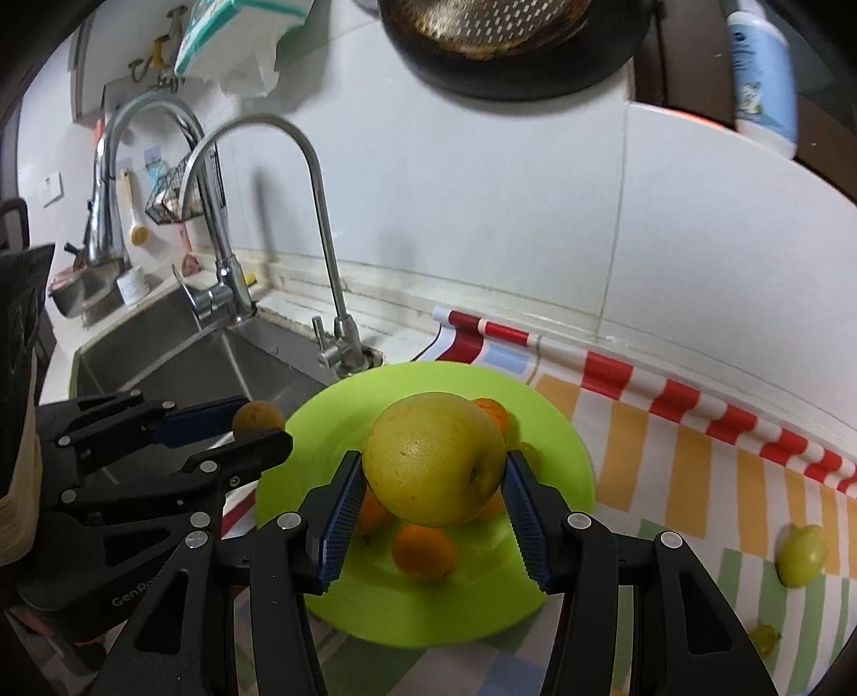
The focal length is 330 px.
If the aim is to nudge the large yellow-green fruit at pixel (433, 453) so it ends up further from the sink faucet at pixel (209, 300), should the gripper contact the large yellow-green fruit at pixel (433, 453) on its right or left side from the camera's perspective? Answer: Left.
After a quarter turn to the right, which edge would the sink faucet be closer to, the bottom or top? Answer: Top.
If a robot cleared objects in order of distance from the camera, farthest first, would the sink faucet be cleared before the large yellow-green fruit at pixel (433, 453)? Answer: Yes.
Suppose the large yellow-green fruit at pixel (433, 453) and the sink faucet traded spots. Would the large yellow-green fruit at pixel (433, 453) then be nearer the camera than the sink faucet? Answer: No.
